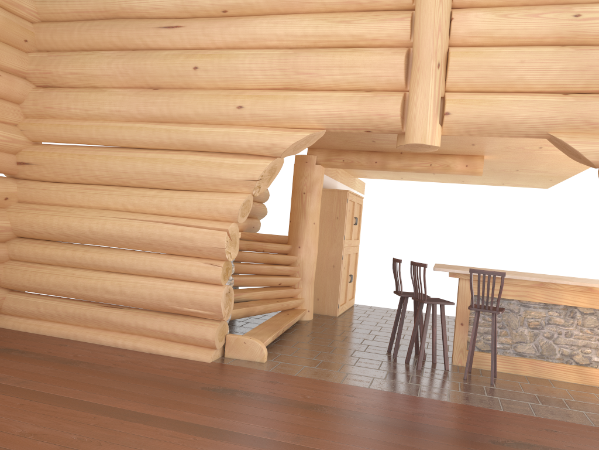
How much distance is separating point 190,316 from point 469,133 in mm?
3791

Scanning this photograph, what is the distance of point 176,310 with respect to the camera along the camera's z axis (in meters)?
6.15

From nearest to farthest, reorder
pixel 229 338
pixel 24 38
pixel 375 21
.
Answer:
pixel 375 21, pixel 229 338, pixel 24 38

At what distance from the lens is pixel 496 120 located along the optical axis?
5217 millimetres

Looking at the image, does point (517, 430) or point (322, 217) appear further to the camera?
point (322, 217)

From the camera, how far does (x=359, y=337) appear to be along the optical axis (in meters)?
8.10

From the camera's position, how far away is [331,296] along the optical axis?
9864 millimetres

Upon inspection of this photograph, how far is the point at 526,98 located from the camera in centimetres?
516

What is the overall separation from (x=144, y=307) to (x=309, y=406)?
2.59 metres

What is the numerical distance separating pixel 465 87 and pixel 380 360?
11.6 feet

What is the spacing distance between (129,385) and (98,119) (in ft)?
11.3

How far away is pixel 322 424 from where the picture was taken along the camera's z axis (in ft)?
14.4

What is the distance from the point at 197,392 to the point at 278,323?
283cm

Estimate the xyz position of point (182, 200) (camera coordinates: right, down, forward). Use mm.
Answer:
(-1414, -300, 6253)

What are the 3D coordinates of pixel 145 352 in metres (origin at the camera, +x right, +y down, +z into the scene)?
(-1.83, 1.51, 6.16)

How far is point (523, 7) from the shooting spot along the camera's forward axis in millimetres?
5272

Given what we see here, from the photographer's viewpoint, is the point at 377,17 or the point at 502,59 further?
the point at 377,17

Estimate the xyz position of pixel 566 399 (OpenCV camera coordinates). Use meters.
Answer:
(2.95, 1.92, 5.72)

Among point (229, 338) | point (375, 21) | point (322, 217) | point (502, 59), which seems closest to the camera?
point (502, 59)

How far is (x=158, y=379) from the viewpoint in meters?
5.18

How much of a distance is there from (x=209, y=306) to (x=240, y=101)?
239 cm

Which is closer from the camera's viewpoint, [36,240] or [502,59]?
[502,59]

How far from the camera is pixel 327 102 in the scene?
568 cm
